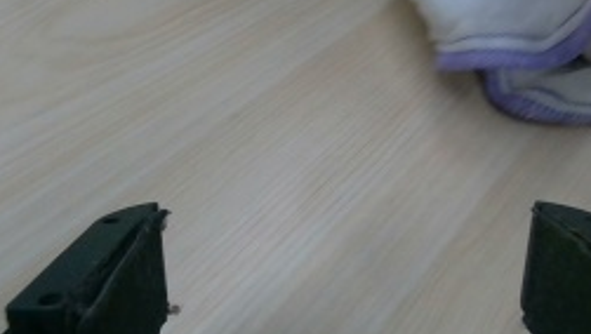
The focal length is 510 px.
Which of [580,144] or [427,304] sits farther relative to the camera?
[580,144]

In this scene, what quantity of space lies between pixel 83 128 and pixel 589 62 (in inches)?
7.26

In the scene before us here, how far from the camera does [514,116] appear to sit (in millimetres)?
194

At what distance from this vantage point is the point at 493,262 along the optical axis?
155mm

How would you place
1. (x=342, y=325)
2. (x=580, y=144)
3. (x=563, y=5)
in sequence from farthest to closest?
1. (x=580, y=144)
2. (x=563, y=5)
3. (x=342, y=325)

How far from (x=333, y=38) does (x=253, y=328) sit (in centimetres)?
12.0

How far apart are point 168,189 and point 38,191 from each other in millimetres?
36

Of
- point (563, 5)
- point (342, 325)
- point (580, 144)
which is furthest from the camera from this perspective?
point (580, 144)

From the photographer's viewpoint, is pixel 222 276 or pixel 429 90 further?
pixel 429 90

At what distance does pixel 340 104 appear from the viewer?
0.18 meters

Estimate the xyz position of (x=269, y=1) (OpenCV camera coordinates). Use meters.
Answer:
(-0.010, -0.067, 0.212)

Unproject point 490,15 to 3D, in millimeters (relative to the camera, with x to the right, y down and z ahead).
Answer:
(66, -51, 173)

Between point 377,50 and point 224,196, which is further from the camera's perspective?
point 377,50

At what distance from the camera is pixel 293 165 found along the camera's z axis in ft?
0.54

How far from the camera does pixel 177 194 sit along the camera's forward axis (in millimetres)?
153

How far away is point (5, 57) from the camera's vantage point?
0.575 feet

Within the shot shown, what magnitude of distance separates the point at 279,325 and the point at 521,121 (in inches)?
4.85

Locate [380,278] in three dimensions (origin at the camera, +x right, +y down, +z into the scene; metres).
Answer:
(0.025, 0.033, 0.146)

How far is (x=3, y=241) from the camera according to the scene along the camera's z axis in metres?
0.14

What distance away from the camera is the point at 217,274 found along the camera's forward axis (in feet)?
0.46

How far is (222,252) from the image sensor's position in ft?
0.47

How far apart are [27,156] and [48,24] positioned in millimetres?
59
